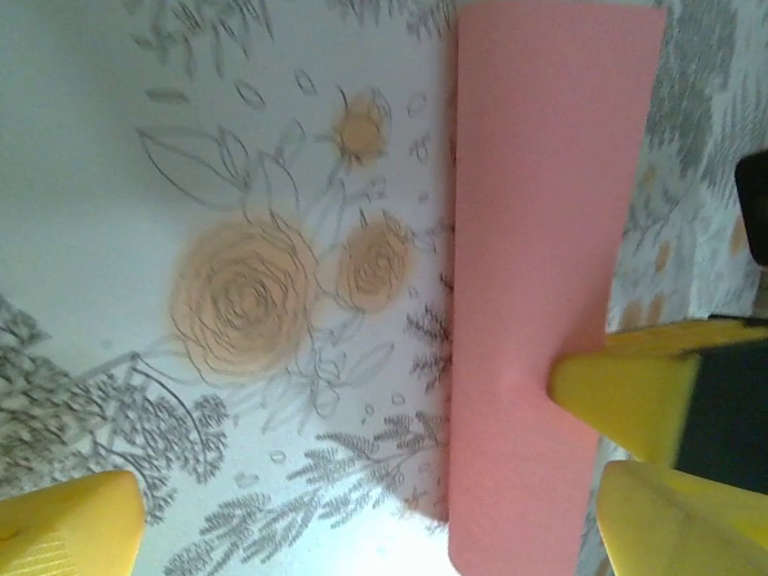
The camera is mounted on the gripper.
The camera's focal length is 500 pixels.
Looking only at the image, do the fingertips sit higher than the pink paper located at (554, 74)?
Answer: No.
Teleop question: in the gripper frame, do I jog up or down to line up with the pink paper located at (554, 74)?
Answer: You'd move up.
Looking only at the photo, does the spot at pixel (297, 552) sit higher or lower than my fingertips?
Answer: The spot at pixel (297, 552) is lower in the photo.
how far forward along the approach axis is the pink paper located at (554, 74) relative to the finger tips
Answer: 7.9 centimeters in the pointing direction.
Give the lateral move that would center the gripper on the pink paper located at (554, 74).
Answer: 5.0 centimeters right.
